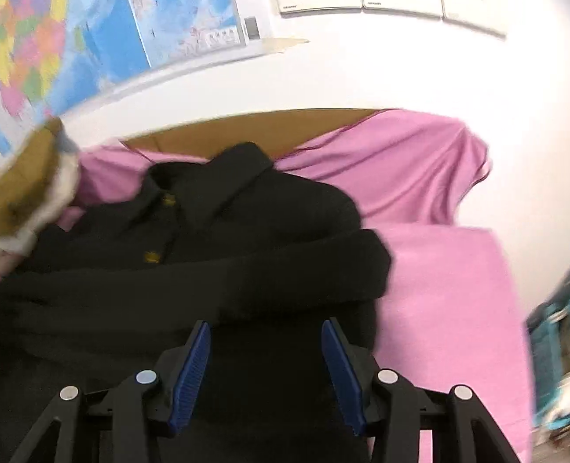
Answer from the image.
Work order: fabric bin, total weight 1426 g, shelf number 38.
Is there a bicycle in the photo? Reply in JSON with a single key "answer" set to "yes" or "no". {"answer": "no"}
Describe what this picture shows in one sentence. A dark garment lies over a pink covering in front of a white wall, with the black and blue fingers of a gripper at the bottom of the view.
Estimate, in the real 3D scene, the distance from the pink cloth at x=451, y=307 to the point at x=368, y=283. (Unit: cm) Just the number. 6.9
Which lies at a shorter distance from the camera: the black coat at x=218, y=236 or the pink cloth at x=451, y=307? pink cloth
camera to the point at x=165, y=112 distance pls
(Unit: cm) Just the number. 31.8
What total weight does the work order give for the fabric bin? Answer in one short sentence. The total weight given is 1426 g.
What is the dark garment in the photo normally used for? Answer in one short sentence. It is normally worn on the body as clothing.
